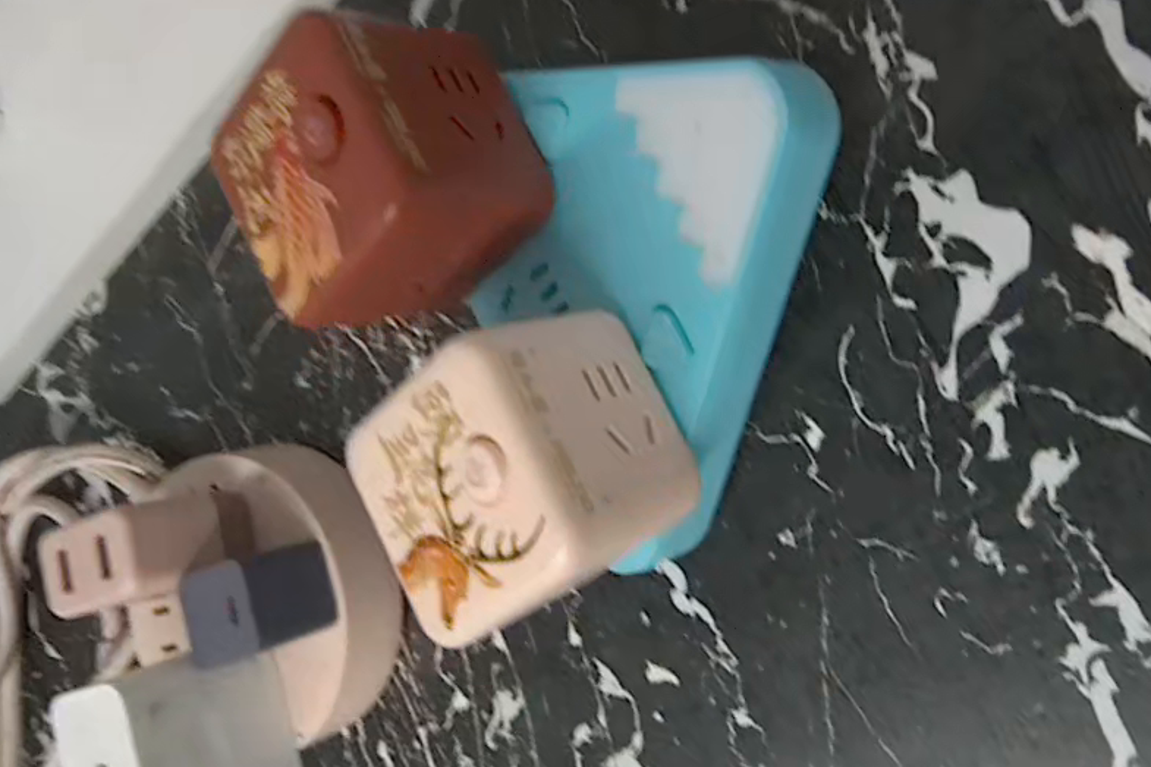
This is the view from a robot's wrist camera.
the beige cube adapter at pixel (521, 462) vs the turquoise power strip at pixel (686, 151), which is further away the turquoise power strip
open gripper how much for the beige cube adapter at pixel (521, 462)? 75 mm
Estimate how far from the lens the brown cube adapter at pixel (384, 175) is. 228 mm
